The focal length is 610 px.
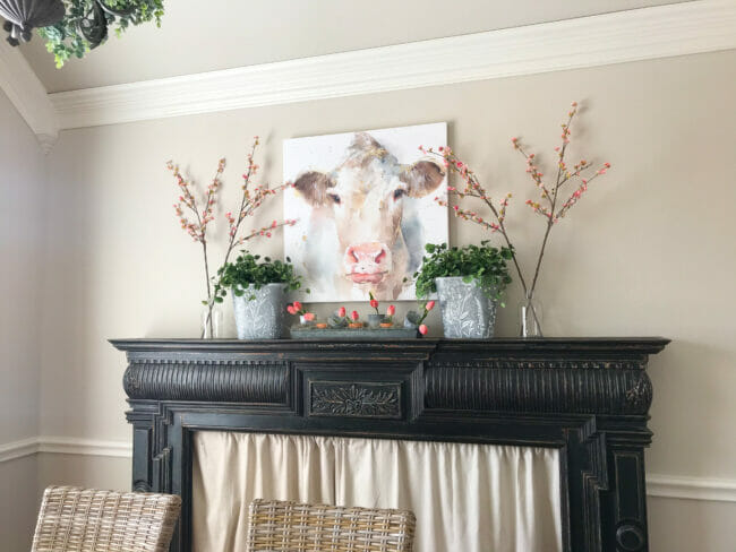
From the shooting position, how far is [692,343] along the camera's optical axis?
2439 millimetres

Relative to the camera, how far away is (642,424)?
2266 mm

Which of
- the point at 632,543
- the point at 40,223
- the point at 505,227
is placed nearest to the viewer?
the point at 632,543

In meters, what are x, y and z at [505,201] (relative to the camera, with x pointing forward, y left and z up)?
(2.64, -0.60, 0.32)

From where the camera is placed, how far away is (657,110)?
2537 millimetres

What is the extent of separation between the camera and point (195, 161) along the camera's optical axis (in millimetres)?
3168

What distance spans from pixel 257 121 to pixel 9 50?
52.7 inches

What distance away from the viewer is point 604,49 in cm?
259

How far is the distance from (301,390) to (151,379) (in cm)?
75

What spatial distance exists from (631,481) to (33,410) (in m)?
2.97

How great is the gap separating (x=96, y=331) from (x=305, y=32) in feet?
6.23

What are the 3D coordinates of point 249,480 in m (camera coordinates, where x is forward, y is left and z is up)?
(2.78, 0.54, -0.93)

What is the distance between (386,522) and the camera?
5.61 ft

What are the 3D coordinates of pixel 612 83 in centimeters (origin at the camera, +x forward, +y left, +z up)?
(260, -104, 83)

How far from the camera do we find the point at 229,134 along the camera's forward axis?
10.2 feet

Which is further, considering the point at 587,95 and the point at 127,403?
the point at 127,403

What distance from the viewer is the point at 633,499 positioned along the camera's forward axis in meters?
2.27

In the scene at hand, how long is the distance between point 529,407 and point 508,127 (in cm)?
123

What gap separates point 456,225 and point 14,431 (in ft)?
8.24

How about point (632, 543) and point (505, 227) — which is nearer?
point (632, 543)

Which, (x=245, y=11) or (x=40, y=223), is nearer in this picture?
(x=245, y=11)

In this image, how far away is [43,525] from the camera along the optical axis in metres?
1.93

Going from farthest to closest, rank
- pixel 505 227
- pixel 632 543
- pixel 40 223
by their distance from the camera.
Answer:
pixel 40 223
pixel 505 227
pixel 632 543
